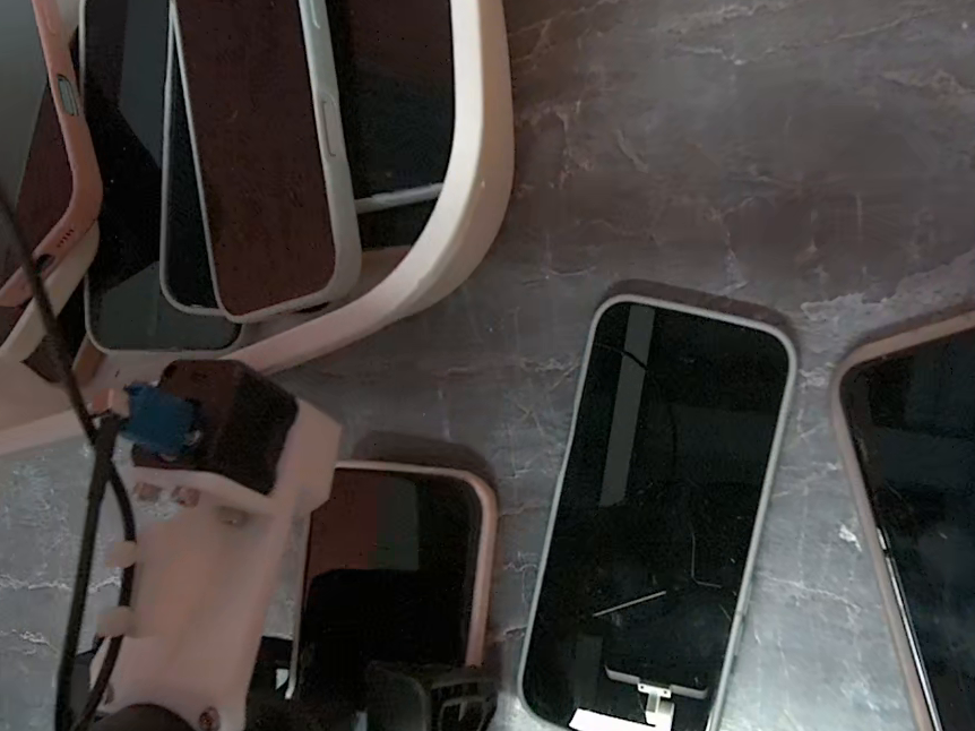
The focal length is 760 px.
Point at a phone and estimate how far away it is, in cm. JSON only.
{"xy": [683, 403], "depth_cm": 27.1}
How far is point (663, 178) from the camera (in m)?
0.28
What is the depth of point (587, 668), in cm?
28.2
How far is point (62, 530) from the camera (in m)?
0.37
